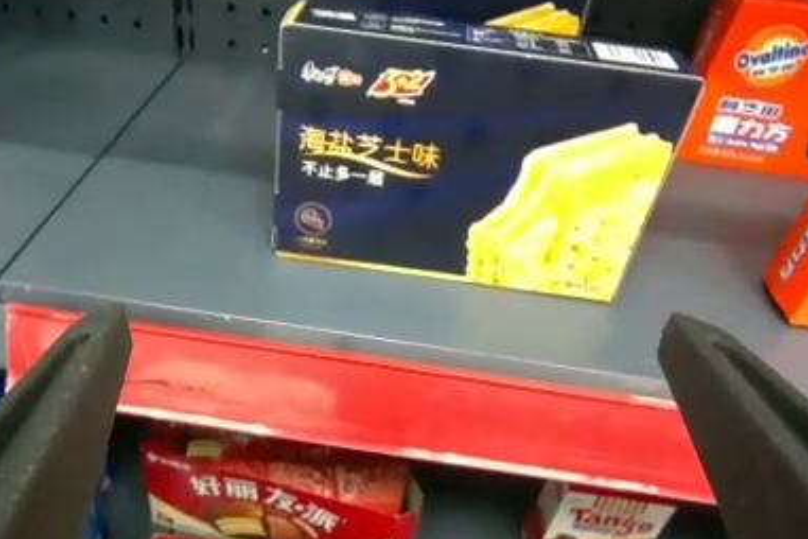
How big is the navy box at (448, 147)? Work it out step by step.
Actual size ~ 17.2 cm
Edges: (278, 123), (662, 179)
Size in pixels = sqrt((662 - 278)**2 + (179 - 123)**2) = 388 px
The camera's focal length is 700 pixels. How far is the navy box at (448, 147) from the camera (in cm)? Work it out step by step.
Distance from the camera = focal length * actual size / size in pixels = 700 * 17.2 / 388 = 31.0 cm
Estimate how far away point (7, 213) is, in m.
0.34
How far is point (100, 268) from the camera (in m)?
0.32
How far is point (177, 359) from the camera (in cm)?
30.1
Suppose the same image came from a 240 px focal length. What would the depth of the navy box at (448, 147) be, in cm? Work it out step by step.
Distance from the camera = focal length * actual size / size in pixels = 240 * 17.2 / 388 = 10.6 cm
